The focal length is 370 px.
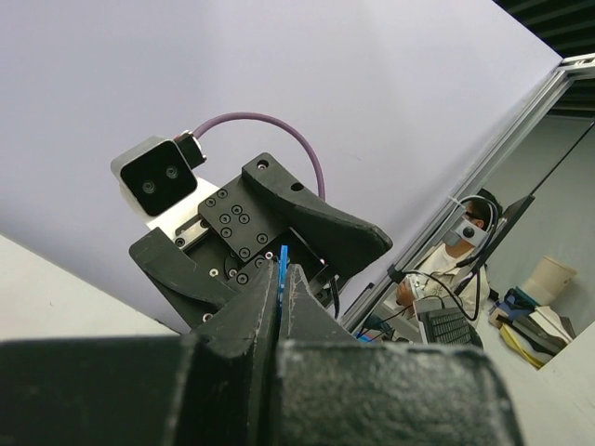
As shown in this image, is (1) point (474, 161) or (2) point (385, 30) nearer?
(2) point (385, 30)

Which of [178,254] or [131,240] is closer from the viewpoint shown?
[178,254]

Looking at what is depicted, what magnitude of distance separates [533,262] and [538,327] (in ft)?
2.471

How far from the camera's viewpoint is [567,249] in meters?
2.800

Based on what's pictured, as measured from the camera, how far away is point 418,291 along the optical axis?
781 millimetres

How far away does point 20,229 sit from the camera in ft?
2.647

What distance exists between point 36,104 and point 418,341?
0.985 metres

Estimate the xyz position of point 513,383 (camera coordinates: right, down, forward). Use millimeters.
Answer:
(1385, 991, 2294)

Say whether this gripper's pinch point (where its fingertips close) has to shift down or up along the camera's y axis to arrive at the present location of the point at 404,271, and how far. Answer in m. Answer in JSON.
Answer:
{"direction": "down", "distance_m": 0.079}

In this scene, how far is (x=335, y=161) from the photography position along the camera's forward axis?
0.756 m

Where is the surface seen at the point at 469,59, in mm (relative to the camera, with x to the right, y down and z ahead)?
(334, -322, 692)

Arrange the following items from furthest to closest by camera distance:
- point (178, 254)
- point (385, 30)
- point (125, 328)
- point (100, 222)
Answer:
point (100, 222) > point (125, 328) > point (385, 30) > point (178, 254)

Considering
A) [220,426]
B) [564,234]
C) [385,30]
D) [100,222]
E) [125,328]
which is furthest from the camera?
[564,234]

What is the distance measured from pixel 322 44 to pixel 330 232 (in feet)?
1.997

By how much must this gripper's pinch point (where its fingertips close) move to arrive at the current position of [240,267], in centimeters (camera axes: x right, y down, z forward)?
(-2.9, 0.7, 7.5)

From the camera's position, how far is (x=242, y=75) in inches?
27.87

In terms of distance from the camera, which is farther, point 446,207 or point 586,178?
point 586,178

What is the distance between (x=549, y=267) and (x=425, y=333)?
259.1cm

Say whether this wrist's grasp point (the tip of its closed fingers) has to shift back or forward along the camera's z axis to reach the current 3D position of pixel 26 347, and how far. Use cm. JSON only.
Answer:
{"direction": "back", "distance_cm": 11.6}

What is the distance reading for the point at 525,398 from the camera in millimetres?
2183

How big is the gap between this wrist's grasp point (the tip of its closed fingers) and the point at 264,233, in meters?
0.083

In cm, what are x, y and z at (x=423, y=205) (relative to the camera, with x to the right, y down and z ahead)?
(27.4, -4.6, 78.1)

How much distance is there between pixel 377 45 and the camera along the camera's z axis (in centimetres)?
69.0

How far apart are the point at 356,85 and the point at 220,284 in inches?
24.75

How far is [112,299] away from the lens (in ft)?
2.577

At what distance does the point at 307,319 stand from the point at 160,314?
0.857 metres

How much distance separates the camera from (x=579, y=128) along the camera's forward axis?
3.427 meters
